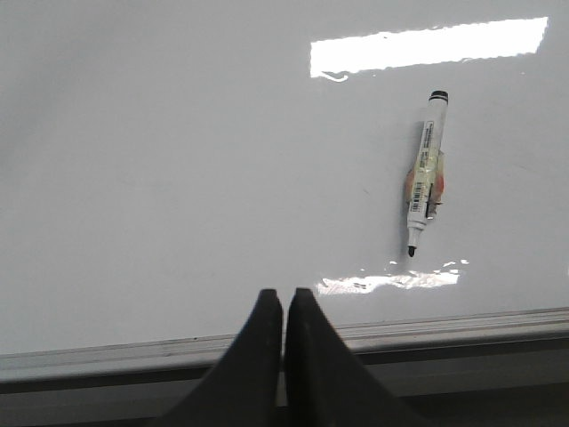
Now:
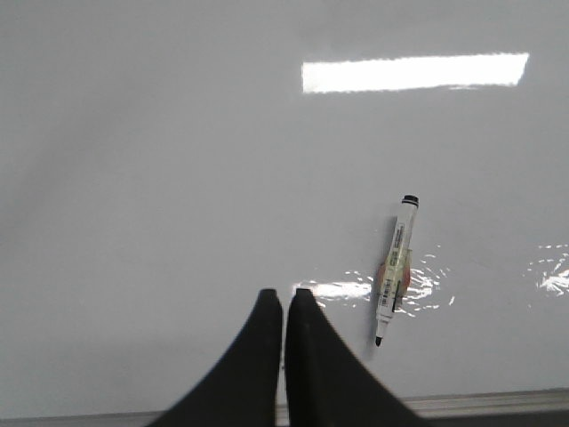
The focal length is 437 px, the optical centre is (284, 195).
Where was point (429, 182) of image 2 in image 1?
[459, 83]
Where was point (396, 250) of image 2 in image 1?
[427, 150]
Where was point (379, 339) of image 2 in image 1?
[412, 249]
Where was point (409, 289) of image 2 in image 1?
[443, 195]
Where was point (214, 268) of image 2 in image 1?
[221, 186]
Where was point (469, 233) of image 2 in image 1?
[509, 134]
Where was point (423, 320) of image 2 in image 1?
[462, 231]
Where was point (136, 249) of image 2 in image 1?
[135, 171]
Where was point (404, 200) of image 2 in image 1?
[431, 97]
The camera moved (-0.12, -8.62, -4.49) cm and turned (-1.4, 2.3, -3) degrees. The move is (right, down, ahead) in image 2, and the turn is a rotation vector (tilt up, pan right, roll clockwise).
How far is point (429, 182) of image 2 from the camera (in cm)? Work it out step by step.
Same point in image 1: (459, 83)
Lens distortion: small
With the camera's turn undone = (459, 83) rotated by (1.4, -2.3, 3) degrees = (446, 82)
Shift in y = 82 - 182 = -100 px
Pixels from centre = 82 - 195 = -113 px
Depth = (focal length * move down - pixels from centre * move ahead) / shift = (437 * (-8.62) - (-113) * (-4.49)) / (-100) = (-3766.94 - 507.37) / (-100) = -4274.31 / (-100) = 42.7 cm
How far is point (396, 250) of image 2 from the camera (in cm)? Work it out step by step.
Same point in image 1: (427, 150)
Lens distortion: small
With the camera's turn undone = (427, 150) rotated by (1.4, -2.3, 3) degrees = (411, 147)
Shift in y = 147 - 250 = -103 px
Pixels from centre = 147 - 195 = -48 px
Depth = (focal length * move down - pixels from centre * move ahead) / shift = (437 * (-8.62) - (-48) * (-4.49)) / (-103) = (-3766.94 - 215.52) / (-103) = -3982.46 / (-103) = 38.7 cm
